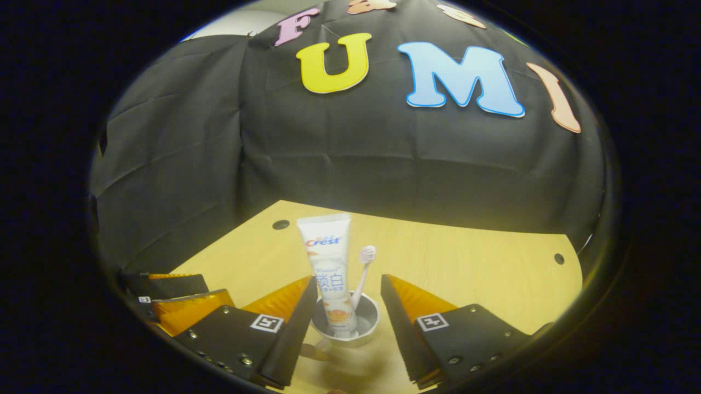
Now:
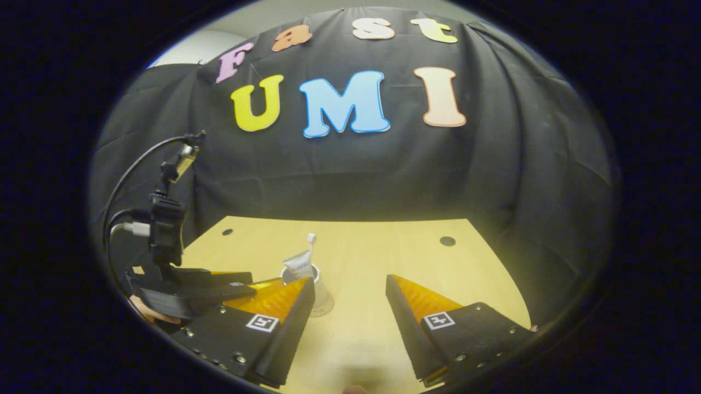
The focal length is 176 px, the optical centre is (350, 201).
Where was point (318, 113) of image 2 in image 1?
[429, 77]
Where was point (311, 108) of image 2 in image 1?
[418, 71]
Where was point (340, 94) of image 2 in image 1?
[458, 62]
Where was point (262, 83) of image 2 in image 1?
[341, 40]
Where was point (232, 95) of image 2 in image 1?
[298, 54]
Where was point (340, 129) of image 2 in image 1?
[463, 102]
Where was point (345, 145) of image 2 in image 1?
[467, 125]
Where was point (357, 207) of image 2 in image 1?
[465, 205]
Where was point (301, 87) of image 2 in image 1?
[400, 47]
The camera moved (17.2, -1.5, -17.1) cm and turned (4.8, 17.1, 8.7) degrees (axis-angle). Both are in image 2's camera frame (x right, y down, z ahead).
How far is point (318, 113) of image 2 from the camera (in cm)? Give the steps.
In image 1: (429, 77)
Lens distortion: too large to triangulate
Depth by eye ~ 57.7 cm
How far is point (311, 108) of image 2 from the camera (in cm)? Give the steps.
In image 1: (418, 71)
Lens distortion: too large to triangulate
Depth by eye ~ 57.3 cm
